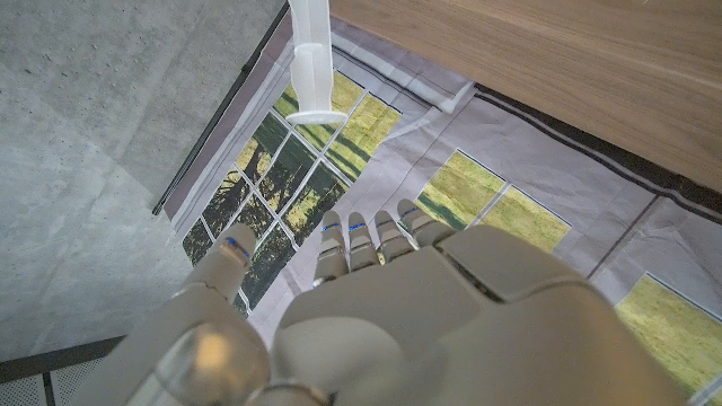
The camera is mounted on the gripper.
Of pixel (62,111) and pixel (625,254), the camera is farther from pixel (62,111).
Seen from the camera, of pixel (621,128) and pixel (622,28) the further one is pixel (621,128).
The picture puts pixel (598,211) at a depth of 0.409 m.
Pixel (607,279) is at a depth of 0.377 m.
